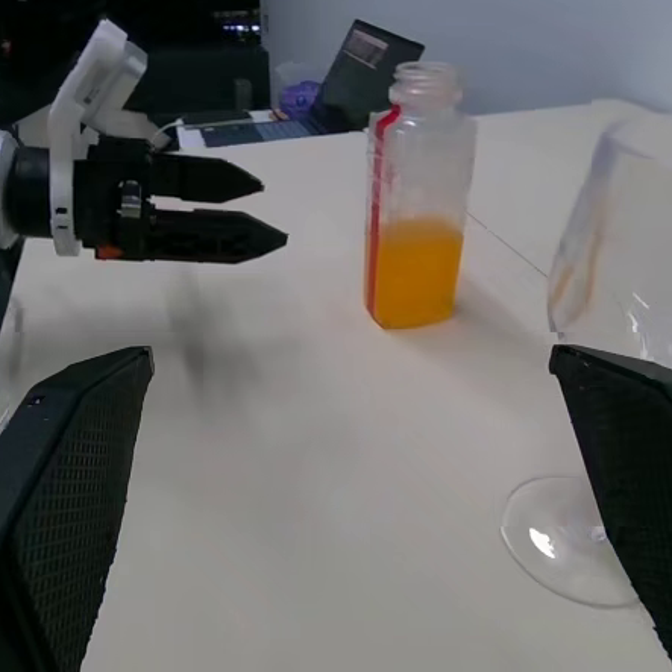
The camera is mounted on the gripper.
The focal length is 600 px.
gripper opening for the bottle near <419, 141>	55mm
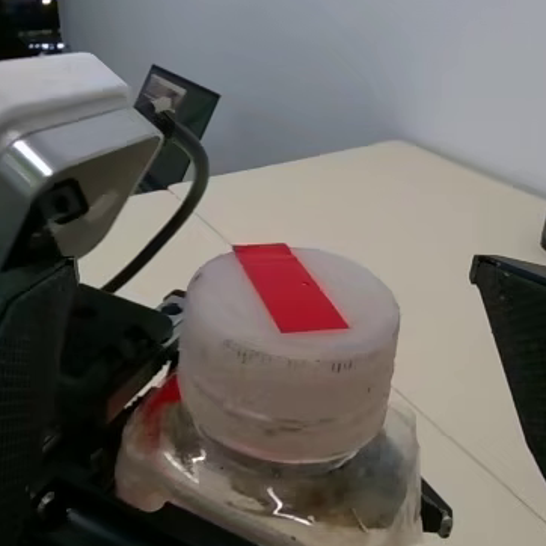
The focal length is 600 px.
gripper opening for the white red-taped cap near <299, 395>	35mm
